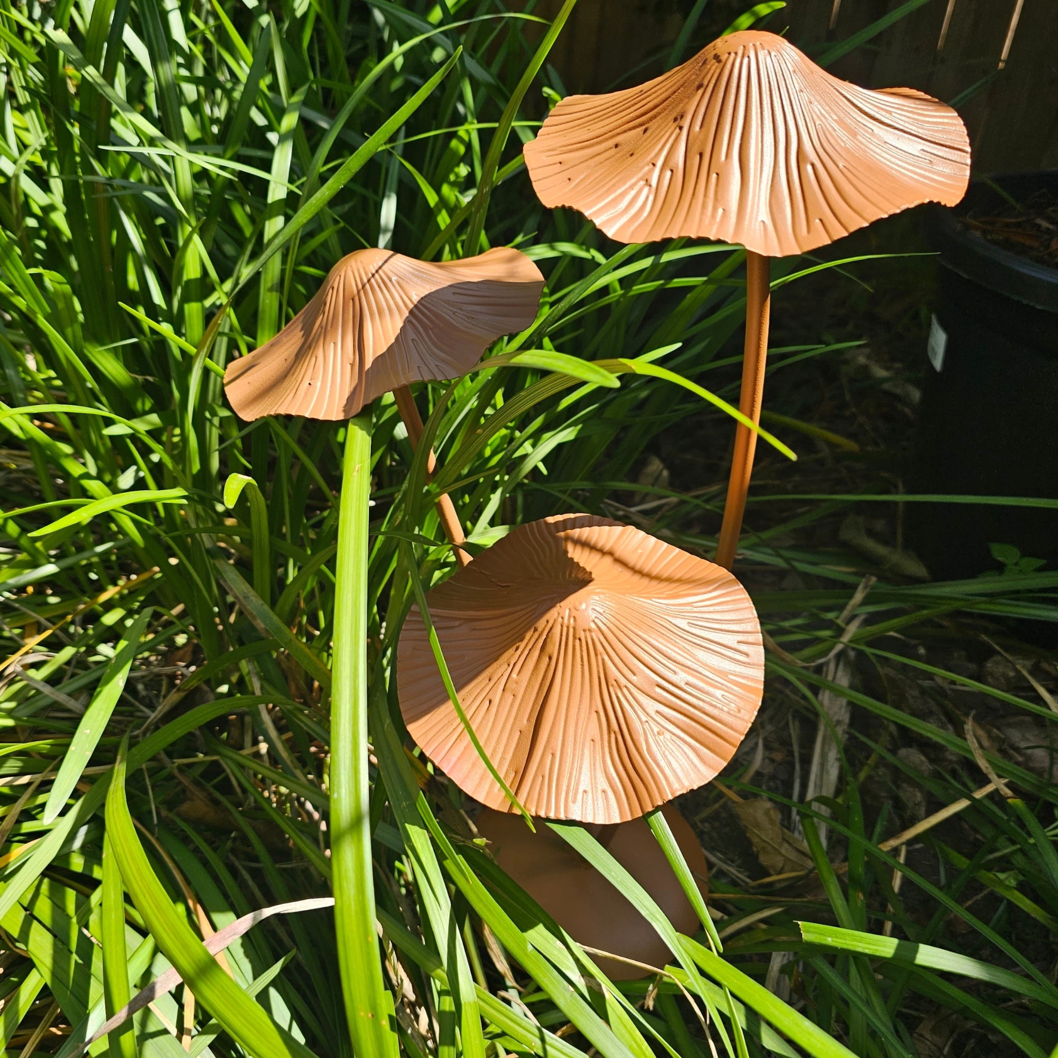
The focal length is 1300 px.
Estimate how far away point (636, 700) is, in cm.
51.1
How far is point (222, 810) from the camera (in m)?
0.707
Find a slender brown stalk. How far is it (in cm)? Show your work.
Location: (747, 402)
Opposite edges: (728, 567), (763, 256)
Span in the image = sqrt((763 - 728)^2 + (567 - 256)^2) = 313 px
Physical span ≈ 13.2 cm
Depth = focal length * physical span / span in the image = 1300 * 13.2 / 313 = 54.8 cm
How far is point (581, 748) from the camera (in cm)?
50.3
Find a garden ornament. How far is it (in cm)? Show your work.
Location: (748, 173)
Opposite edges: (537, 190), (968, 157)
Span in the image = sqrt((968 - 537)^2 + (190 - 157)^2) = 432 px
Physical span ≈ 16.1 cm
Depth = focal length * physical span / span in the image = 1300 * 16.1 / 432 = 48.4 cm
